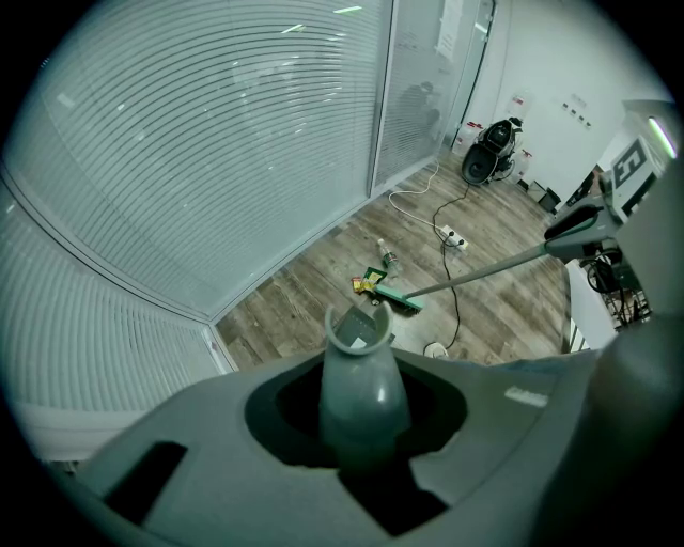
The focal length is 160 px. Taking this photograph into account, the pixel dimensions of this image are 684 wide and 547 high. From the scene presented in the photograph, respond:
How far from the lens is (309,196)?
70.7 cm

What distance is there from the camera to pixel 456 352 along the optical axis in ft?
2.08

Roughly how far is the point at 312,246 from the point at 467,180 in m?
1.72

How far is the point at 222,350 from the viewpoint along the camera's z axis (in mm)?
596

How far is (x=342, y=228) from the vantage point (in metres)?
0.97

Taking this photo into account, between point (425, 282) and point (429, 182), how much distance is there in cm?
105.1

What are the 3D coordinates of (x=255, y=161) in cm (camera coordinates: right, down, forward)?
(-29.0, -36.1, 42.5)

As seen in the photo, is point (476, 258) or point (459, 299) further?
point (476, 258)

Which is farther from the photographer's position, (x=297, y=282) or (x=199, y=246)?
(x=297, y=282)

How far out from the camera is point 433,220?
1.02 m

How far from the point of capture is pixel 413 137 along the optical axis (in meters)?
0.92

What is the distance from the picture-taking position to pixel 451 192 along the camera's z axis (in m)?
1.21

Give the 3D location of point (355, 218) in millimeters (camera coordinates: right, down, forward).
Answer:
(67, -349, 1011)

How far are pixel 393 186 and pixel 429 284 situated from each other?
869 mm

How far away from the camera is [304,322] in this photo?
27.58 inches

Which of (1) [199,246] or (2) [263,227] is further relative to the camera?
(2) [263,227]

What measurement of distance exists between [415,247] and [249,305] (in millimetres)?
966
